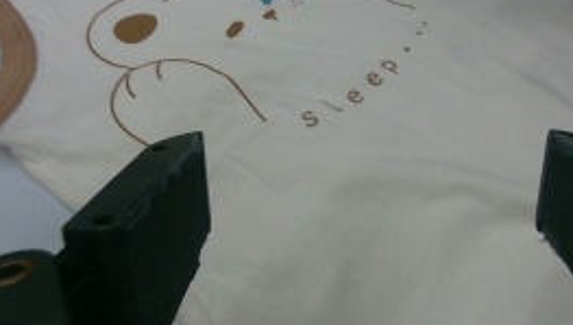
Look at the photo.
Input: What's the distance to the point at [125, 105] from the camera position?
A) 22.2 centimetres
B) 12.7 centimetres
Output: A) 22.2 centimetres
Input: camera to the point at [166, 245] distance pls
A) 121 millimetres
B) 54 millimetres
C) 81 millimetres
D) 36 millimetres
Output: C) 81 millimetres
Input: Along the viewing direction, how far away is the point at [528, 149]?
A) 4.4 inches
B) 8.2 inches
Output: B) 8.2 inches
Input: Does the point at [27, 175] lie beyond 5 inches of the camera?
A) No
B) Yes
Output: B) Yes
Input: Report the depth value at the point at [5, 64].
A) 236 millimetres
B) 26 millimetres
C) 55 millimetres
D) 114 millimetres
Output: A) 236 millimetres
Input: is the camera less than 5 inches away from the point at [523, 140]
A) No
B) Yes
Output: A) No
